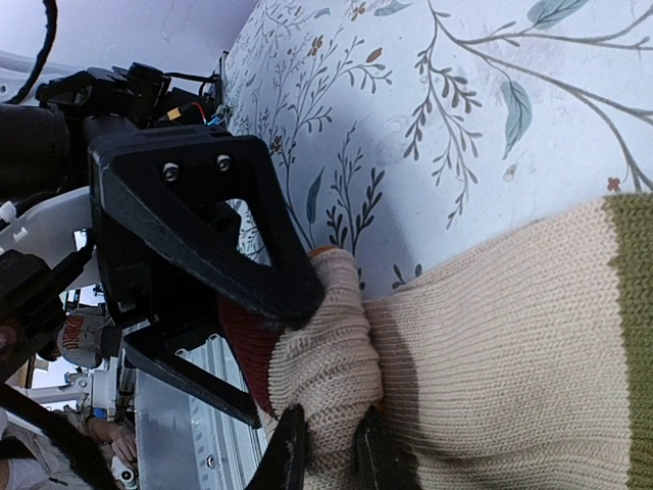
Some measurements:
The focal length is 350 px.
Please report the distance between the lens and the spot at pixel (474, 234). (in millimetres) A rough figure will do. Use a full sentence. The camera sees the spot at pixel (474, 234) at a depth of 94 mm.
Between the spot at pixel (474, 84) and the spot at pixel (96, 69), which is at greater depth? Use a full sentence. Between the spot at pixel (474, 84) and the spot at pixel (96, 69), the object deeper in the scene is the spot at pixel (96, 69).
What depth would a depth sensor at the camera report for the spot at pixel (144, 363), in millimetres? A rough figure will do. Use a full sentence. From the viewpoint of this photo, the spot at pixel (144, 363) is 138 mm away.
